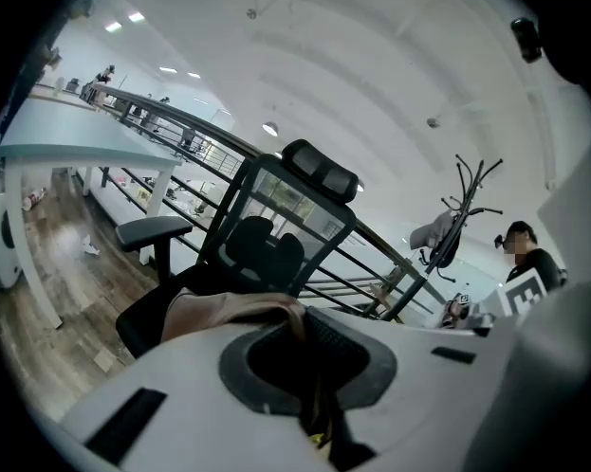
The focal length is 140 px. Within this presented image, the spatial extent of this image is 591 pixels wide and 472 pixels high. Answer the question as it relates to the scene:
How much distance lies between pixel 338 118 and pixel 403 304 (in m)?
4.281

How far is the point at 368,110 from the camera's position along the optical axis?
2.353m

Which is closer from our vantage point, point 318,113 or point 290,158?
point 290,158

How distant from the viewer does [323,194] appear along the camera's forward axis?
595 mm

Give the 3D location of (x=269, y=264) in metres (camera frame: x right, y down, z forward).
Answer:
(-0.107, 0.120, 0.584)

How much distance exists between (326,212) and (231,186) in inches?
21.61

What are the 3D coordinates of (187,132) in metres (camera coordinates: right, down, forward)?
(-3.019, -2.875, 2.914)

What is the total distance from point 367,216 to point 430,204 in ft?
6.763

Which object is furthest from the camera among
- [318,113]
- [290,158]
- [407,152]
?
[318,113]

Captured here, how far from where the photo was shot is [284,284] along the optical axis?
591 millimetres

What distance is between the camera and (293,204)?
23.06 inches

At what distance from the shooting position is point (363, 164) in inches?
156.57

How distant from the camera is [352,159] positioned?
4.103 meters

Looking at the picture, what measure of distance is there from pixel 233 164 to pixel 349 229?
5.011 metres

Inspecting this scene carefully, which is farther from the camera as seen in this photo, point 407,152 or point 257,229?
point 407,152

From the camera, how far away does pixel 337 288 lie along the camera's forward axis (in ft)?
8.248

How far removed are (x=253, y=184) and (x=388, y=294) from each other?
1197 millimetres

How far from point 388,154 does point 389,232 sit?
2.256 m

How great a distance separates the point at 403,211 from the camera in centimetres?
385.7

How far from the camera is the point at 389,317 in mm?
579

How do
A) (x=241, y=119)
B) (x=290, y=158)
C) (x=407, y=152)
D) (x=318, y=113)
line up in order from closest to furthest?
(x=290, y=158) < (x=407, y=152) < (x=318, y=113) < (x=241, y=119)

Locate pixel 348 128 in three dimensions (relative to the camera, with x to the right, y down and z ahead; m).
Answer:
(1.401, -2.889, 3.156)

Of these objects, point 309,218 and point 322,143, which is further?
point 322,143
